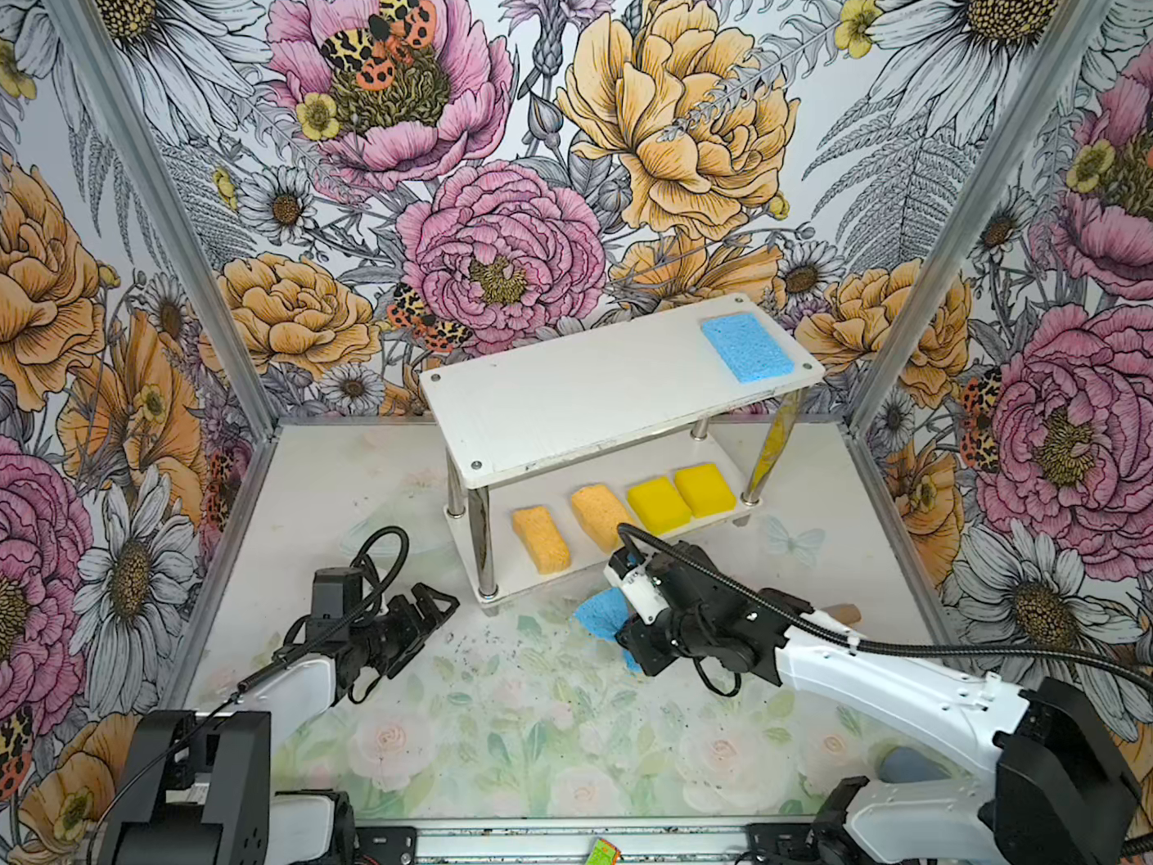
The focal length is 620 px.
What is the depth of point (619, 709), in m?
0.874
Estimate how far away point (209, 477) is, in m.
1.079
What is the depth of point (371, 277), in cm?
104.6
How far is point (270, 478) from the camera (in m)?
1.157
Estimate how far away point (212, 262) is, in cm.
102.3
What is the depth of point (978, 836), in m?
0.501
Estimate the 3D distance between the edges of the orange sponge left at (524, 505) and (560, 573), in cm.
12.3
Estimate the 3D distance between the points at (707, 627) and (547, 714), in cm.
31.4
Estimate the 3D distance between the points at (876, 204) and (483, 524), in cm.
78.5
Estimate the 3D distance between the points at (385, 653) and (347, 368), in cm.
61.4
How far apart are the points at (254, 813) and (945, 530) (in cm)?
106.3
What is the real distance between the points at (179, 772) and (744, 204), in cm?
100.4
